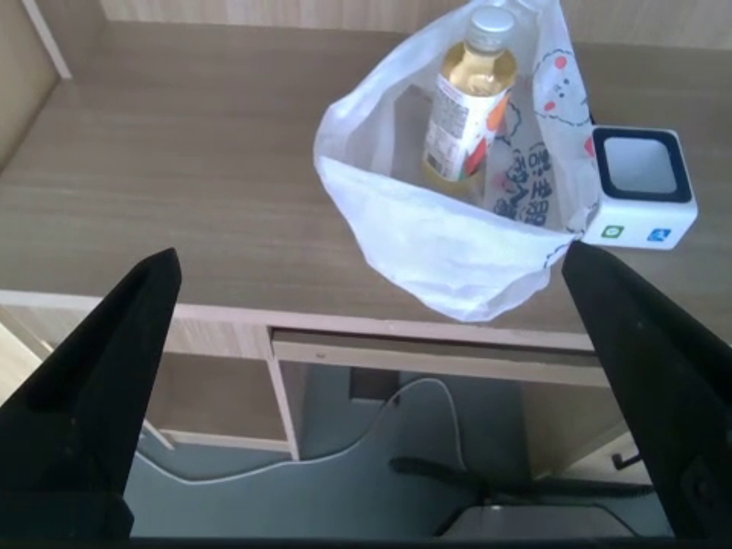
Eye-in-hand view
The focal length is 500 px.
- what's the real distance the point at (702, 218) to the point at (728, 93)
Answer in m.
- about 0.240 m
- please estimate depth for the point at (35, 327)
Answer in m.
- about 0.534 m
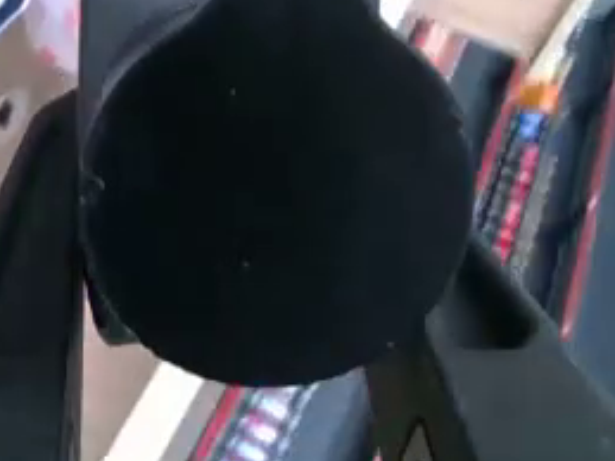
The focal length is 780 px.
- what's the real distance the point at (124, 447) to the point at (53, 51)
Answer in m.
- about 0.293 m
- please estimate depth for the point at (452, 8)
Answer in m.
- about 1.043 m
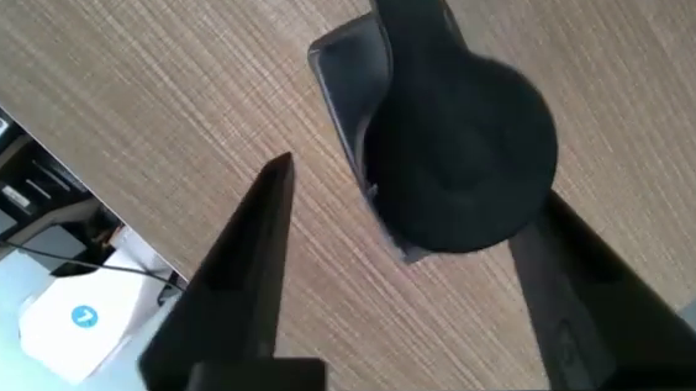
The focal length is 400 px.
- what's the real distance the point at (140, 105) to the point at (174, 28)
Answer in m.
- about 0.036 m
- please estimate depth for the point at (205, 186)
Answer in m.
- about 0.185 m
